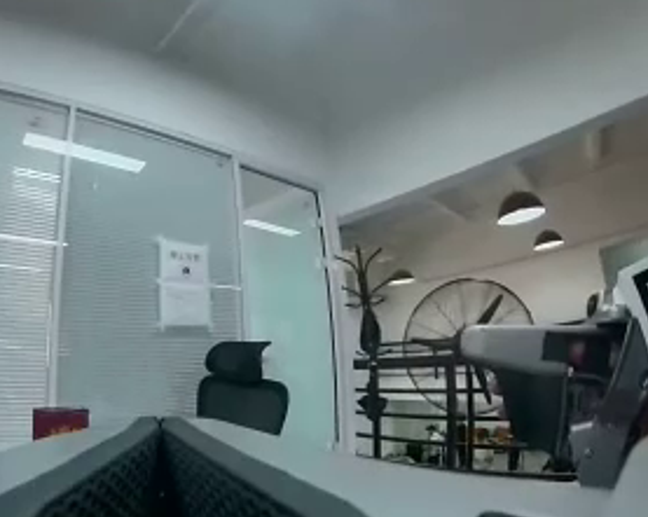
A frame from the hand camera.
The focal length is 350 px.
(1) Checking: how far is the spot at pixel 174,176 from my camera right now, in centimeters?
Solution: The depth is 183.9 cm.
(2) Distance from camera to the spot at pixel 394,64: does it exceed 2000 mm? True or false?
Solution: true
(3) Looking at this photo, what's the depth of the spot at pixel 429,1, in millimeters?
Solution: It's about 2585 mm away.
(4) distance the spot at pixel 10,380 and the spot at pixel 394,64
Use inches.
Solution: My estimate is 137.5 in.
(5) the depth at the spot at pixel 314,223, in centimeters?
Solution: Looks like 289.6 cm.
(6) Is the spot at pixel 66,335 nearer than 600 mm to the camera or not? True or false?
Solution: false
